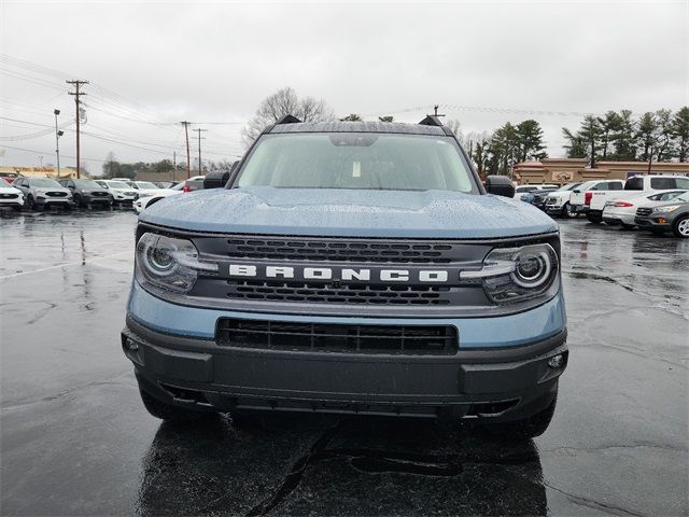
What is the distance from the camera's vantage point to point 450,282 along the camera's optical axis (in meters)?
2.19

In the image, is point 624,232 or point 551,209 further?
point 551,209

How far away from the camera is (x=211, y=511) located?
2293mm

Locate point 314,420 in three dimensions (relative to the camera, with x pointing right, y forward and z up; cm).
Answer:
(-18, 315, -96)

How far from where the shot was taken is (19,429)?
3.04m

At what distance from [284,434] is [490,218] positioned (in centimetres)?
164

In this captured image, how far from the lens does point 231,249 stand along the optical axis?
226 centimetres

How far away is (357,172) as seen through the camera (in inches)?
143

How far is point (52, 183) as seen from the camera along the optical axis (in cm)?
2834

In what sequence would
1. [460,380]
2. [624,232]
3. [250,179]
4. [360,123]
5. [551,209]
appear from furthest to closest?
1. [551,209]
2. [624,232]
3. [360,123]
4. [250,179]
5. [460,380]

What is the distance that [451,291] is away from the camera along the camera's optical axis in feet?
7.26

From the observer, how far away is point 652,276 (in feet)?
29.6

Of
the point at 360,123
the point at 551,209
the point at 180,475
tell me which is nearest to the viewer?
the point at 180,475

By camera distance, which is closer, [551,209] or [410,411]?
[410,411]

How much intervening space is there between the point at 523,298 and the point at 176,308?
4.87ft

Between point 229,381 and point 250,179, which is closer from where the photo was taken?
point 229,381

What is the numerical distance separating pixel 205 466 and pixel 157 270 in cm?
102

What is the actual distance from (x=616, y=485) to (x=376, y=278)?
62.7 inches

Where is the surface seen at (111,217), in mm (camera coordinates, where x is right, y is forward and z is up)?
(-10761, 24594, 1914)

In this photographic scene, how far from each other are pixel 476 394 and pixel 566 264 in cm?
896

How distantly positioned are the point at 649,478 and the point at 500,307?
1270mm

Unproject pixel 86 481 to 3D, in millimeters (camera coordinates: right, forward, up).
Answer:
(-1214, 2508, -1052)

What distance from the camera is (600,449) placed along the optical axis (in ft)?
9.52
